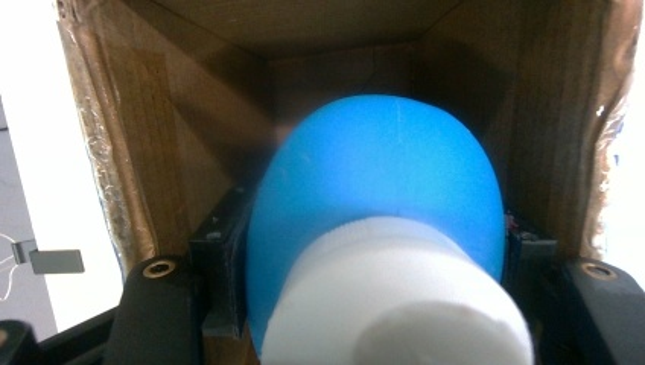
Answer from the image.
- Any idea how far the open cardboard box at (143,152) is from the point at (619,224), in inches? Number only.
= 11.5
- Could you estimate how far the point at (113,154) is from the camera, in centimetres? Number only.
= 6.6
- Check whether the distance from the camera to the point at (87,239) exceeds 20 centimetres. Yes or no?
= yes
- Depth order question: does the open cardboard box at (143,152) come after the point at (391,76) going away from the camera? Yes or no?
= no
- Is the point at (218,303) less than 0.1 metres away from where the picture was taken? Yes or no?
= yes
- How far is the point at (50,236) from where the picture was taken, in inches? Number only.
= 10.8
